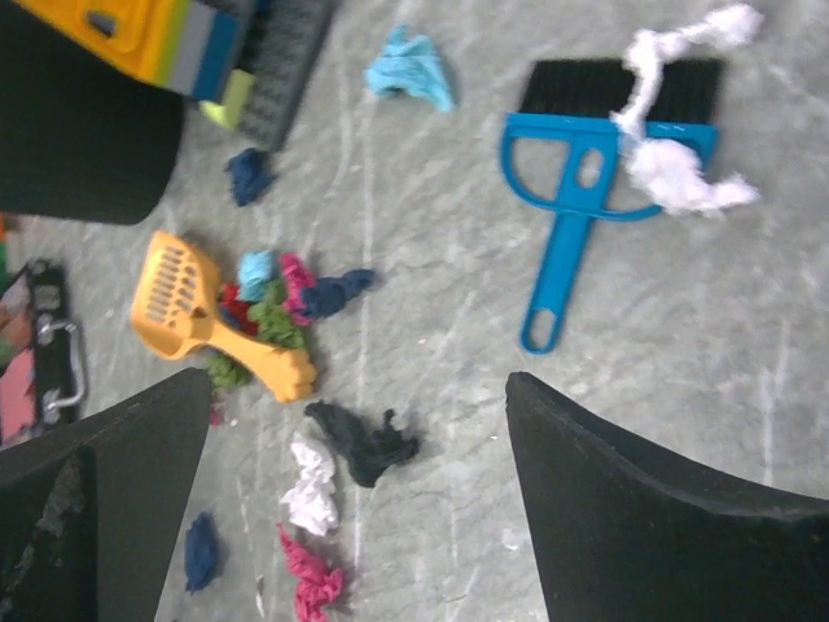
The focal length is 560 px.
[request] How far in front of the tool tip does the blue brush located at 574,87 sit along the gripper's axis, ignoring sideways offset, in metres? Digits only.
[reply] 0.197
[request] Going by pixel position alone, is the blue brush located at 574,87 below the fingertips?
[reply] no
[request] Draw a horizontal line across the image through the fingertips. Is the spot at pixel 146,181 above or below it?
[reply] above
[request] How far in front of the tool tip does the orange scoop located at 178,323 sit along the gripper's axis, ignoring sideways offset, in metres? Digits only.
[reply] 0.199
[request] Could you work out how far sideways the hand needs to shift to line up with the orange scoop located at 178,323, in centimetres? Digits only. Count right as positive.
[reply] -15.4
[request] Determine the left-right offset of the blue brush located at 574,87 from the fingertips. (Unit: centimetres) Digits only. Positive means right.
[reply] 10.9
